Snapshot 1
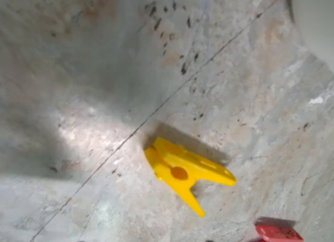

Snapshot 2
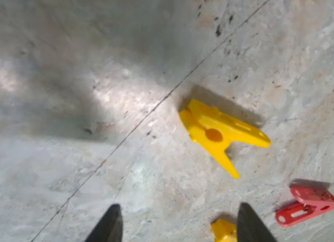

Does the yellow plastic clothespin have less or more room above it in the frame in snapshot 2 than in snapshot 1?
Less.
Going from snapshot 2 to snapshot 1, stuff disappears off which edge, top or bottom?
Bottom.
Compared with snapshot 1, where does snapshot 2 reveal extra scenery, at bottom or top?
Bottom.
